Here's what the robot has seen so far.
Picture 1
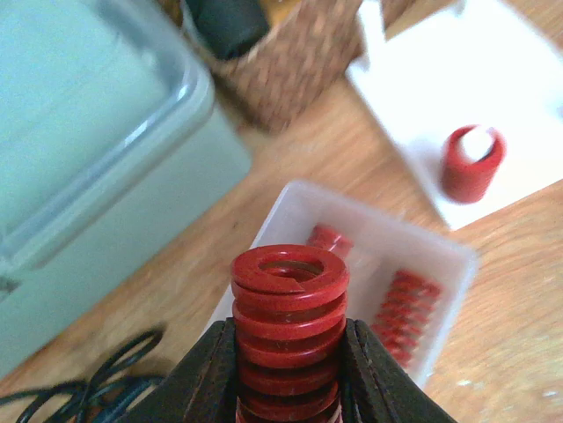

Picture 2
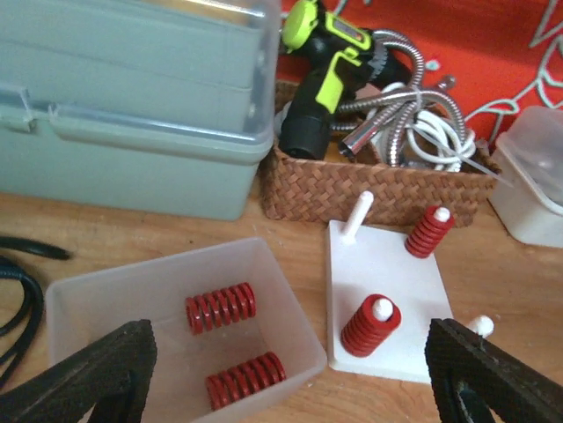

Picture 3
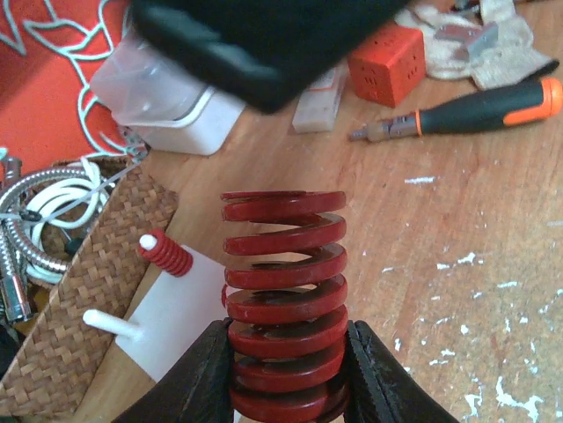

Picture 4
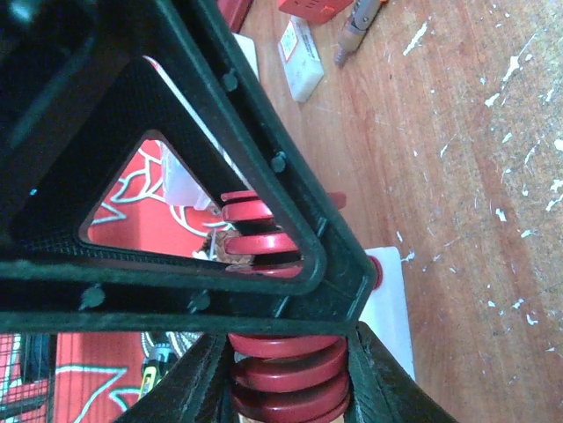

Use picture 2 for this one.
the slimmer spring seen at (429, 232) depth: 34.7 cm
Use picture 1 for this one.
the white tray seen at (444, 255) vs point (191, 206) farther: point (191, 206)
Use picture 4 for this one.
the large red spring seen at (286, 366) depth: 7.2 cm
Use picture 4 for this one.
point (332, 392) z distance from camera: 7.3 cm
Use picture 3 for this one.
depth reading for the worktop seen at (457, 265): 27.6 cm
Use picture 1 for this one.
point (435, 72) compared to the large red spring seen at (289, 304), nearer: the large red spring seen at (289, 304)
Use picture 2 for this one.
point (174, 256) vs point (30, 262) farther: point (30, 262)
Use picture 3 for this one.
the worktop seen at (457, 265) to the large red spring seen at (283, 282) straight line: 25.0 cm
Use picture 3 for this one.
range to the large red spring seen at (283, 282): 7.0 cm
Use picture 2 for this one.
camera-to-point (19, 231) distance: 30.7 cm
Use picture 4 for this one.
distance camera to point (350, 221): 34.1 cm
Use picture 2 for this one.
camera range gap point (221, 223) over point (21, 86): 11.6 cm
